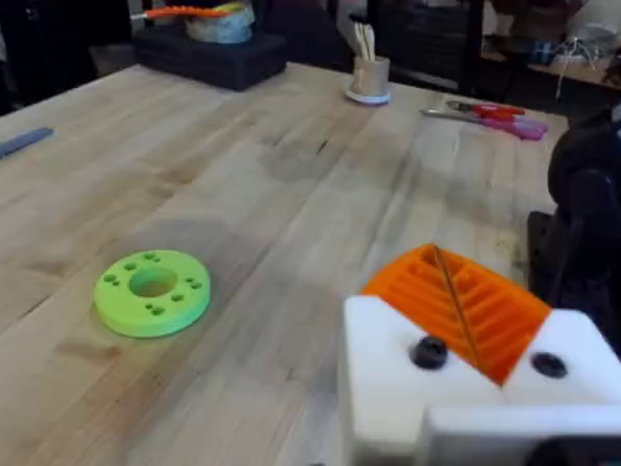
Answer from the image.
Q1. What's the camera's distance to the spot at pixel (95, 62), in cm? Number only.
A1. 253.0

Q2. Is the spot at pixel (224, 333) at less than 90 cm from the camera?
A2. yes

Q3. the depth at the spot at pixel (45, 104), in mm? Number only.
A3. 715

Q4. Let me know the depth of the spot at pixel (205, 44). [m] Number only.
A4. 0.824

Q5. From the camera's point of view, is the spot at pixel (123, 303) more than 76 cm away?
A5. no

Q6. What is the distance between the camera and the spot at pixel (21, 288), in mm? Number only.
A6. 400

